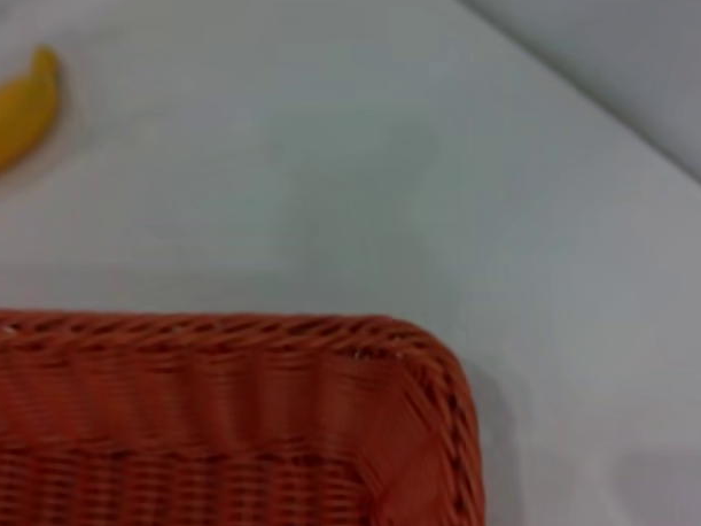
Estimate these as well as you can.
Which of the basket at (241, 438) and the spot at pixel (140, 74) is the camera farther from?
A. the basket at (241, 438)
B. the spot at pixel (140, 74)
B
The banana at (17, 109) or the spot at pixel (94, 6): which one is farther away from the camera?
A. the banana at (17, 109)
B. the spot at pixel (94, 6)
B
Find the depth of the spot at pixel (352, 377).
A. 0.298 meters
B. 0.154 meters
A
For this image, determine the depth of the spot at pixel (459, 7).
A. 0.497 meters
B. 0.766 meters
A
